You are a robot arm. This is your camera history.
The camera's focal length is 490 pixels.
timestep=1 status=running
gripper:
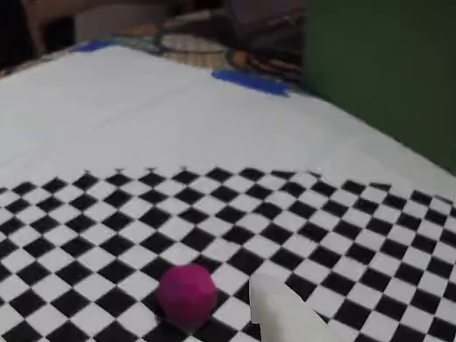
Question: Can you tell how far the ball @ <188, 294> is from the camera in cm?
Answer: 26

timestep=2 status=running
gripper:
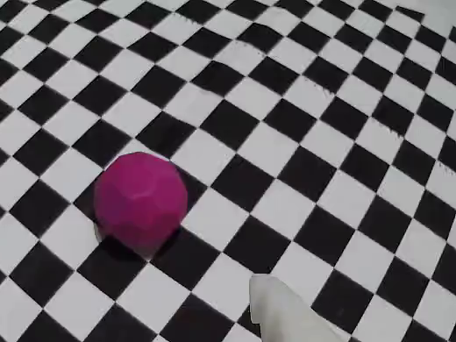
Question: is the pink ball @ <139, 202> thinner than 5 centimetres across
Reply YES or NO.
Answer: YES

